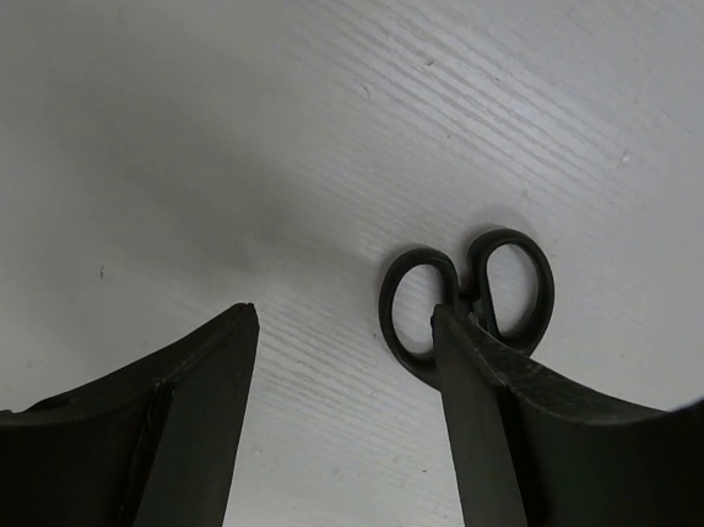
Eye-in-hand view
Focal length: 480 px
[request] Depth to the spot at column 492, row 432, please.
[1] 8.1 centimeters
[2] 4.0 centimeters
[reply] 1
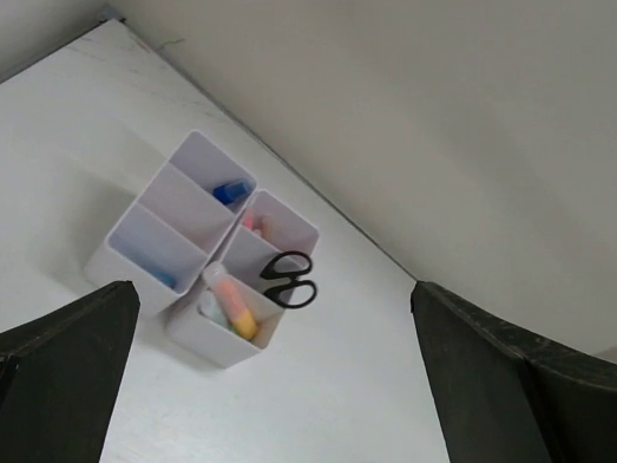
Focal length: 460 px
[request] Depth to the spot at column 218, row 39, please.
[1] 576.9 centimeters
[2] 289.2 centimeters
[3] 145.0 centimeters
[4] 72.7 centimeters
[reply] 4
